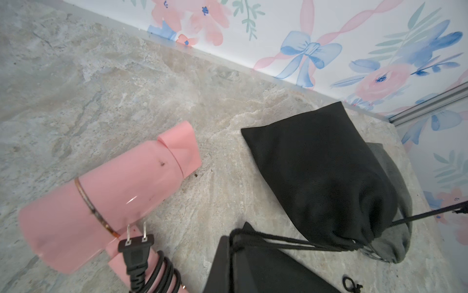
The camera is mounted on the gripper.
Query: Direction in the image for moving the black cloth at pixel (322, 172) to the pink hair dryer? Answer up or down.
Result: Down.
Query: Considering only width, is the black cloth at pixel (322, 172) too wide to pass between fingers opened to 9.7 in? (yes/no)
Result: No.
Query: If the black cloth at pixel (322, 172) is your reference, is the black plug up or down in this image?
Result: Down.
Query: To get the black plug over to the black cloth at pixel (322, 172), would it have to move closer to the camera or farther from the camera?
Result: Farther.
Query: To reach the pink hair dryer, does the black cloth at pixel (322, 172) need to go left or right, judging by the image?
Result: Left.
Query: Would a person carrying the black plug over to the black cloth at pixel (322, 172) have to move it toward the right or the left side of the photo?
Result: Right.
Query: From the camera's point of view, does the black cloth at pixel (322, 172) need to move closer or farther to get to the pink hair dryer?
Result: Closer.
